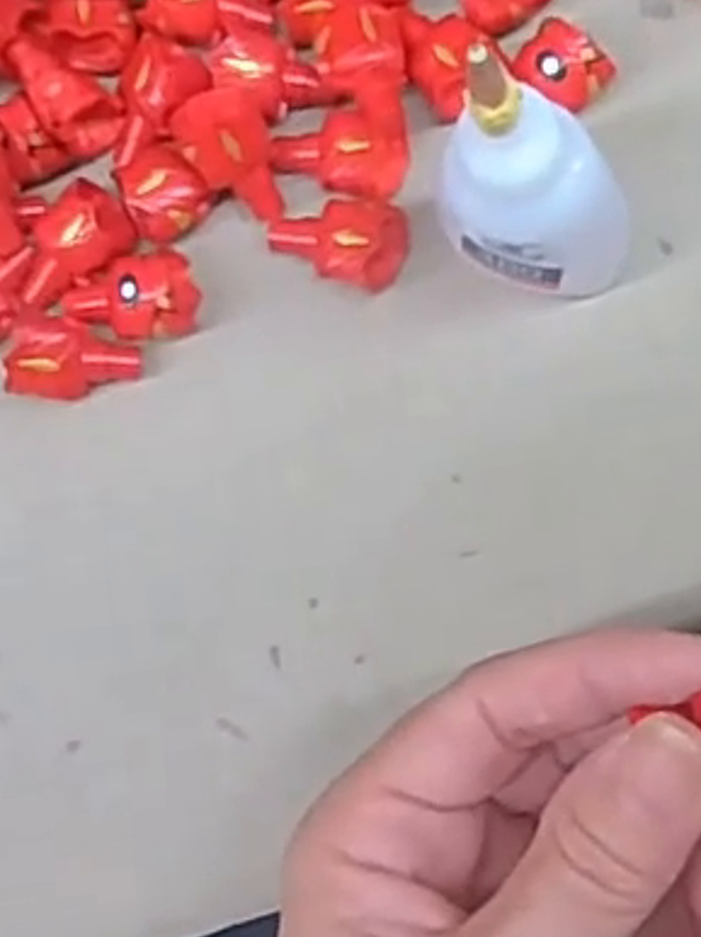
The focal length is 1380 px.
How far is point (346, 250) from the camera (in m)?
0.26
